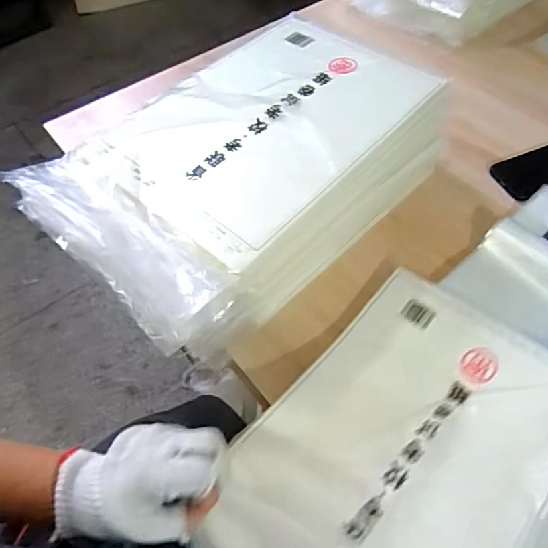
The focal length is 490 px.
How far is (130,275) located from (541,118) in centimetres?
71.5

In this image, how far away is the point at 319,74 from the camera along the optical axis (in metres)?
0.62

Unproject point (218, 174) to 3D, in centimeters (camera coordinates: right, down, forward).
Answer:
(-6.2, -11.1, 54.4)

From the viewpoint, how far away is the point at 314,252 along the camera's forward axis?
606mm

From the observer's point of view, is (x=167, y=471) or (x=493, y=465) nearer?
(x=167, y=471)

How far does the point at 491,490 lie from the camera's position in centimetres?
47.9

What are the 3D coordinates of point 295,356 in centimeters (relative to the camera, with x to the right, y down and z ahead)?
(2.6, 9.8, 59.4)

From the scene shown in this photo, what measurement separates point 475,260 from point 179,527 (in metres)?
0.46

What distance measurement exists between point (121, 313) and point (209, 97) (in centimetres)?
114.5

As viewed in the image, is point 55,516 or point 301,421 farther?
point 301,421

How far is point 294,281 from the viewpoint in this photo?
621mm

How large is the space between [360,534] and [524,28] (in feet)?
3.20

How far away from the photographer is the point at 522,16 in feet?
3.14

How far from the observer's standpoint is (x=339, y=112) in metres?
0.58

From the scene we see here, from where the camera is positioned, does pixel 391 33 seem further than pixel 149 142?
Yes

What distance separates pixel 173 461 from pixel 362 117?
41.7 centimetres

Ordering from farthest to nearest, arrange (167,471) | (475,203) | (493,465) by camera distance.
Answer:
1. (475,203)
2. (493,465)
3. (167,471)

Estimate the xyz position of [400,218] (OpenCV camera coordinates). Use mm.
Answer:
(181, -79, 694)

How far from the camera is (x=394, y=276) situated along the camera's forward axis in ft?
2.03

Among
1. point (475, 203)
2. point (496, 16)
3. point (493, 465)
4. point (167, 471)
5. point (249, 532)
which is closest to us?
point (167, 471)

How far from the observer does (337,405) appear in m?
0.53

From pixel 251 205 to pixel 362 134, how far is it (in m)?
0.15

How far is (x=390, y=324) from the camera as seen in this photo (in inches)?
23.03
